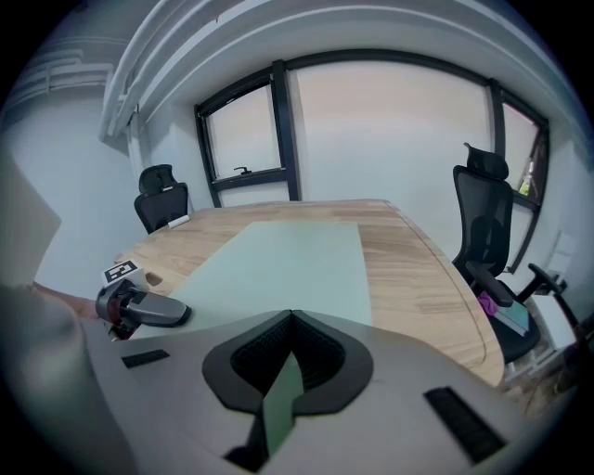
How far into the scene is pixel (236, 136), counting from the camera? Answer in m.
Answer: 0.982 metres
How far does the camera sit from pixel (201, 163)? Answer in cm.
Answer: 110.4 centimetres
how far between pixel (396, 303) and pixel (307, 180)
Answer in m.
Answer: 1.004 metres
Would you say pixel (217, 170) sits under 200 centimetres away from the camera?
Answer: yep
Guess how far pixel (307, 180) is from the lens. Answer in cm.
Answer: 100.4 centimetres
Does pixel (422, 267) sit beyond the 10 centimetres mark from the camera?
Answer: yep
